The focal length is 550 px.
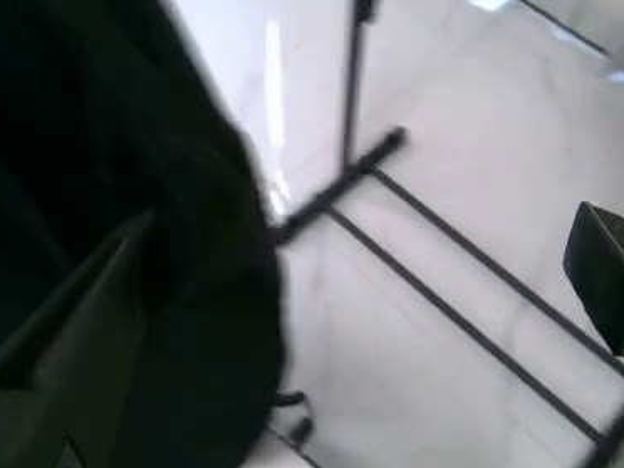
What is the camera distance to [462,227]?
3.856 ft

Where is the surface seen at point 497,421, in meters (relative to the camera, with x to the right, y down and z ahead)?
(0.343, 0.347, 0.993)

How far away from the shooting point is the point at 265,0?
1.49 metres

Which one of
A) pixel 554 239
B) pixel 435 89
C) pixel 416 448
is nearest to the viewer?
pixel 416 448

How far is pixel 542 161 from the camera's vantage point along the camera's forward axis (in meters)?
1.25

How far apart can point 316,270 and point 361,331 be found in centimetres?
15.7

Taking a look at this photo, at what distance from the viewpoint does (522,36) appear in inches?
56.32

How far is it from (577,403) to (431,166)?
0.58 m

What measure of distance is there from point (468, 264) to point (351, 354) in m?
0.32

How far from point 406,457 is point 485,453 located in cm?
14.4

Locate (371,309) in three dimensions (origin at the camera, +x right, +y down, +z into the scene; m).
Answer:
(0.120, 0.151, 1.091)

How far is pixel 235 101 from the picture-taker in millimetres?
1330

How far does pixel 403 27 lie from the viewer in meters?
1.45

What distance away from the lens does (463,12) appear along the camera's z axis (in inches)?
57.95

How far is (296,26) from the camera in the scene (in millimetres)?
1447

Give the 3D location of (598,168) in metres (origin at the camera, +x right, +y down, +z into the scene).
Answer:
(0.666, -0.152, 1.243)

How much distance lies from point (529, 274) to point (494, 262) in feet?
0.25

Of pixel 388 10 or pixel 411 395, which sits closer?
pixel 411 395

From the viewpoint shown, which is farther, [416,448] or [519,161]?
[519,161]

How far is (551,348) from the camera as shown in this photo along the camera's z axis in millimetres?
1051

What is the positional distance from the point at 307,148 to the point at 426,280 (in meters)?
0.41

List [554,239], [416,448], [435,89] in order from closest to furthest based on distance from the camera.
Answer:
1. [416,448]
2. [554,239]
3. [435,89]
